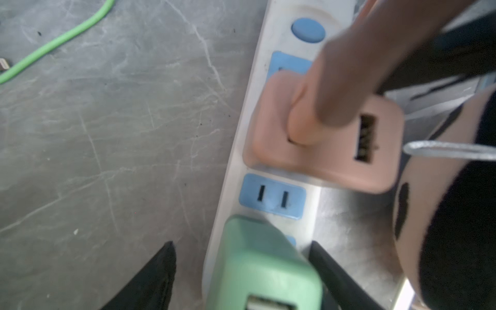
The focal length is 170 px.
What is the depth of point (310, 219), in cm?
9.0
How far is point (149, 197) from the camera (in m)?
0.113
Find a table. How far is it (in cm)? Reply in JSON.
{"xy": [107, 134], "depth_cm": 11.5}
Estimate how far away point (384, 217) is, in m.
0.123
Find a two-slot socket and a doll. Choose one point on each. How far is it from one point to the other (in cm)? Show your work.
Two-slot socket: at (272, 195), depth ≈ 8.9 cm
Doll: at (442, 228), depth ≈ 7.7 cm
Difference across the image ≈ 7.4 cm
Depth difference = 8.9 - 7.7 = 1.2 cm
Straight-line distance = √(difference across the image² + depth difference²) = √(7.4² + 1.2²) = 7.5 cm
